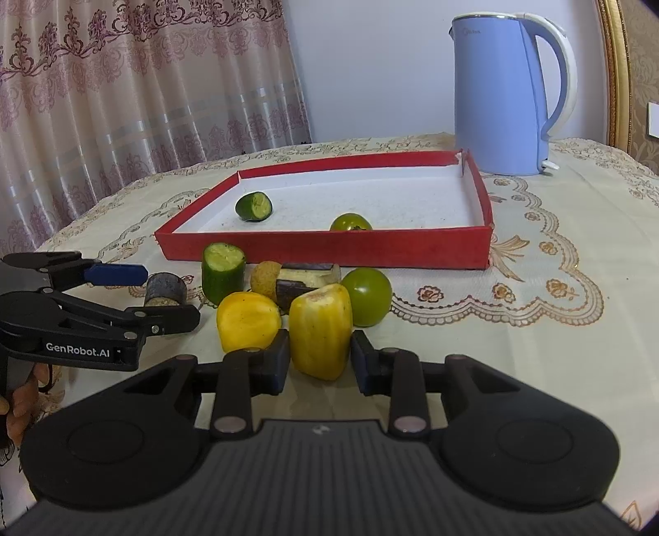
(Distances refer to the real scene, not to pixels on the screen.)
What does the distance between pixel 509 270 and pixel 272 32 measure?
56.18 inches

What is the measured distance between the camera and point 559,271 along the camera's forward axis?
187mm

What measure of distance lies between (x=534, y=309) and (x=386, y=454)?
174mm

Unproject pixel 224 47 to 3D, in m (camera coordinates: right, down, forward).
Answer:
(-0.401, -0.886, 0.994)

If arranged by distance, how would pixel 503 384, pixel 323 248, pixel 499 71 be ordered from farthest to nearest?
1. pixel 499 71
2. pixel 323 248
3. pixel 503 384

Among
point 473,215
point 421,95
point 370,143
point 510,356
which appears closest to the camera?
point 510,356

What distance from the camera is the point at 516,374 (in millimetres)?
134

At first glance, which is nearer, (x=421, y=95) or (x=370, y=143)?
(x=370, y=143)

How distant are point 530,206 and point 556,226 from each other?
4.7 centimetres

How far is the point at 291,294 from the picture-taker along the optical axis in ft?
0.622

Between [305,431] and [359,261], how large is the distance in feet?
0.595

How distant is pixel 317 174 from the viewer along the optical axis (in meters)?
0.400

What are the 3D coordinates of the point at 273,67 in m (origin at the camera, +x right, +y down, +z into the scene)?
(-0.216, -0.879, 1.175)

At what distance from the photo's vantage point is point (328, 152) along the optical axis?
564mm

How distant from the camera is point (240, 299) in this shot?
19.1 cm

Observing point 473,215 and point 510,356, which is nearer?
point 510,356

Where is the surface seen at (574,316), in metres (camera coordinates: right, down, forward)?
(0.168, 0.035, 0.151)

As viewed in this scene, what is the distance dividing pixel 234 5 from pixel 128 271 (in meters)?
1.327

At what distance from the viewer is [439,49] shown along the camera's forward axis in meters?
0.811

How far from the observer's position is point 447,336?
168 mm

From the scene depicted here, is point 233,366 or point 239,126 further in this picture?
point 239,126

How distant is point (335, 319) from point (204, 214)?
301mm

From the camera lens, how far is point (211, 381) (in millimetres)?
85
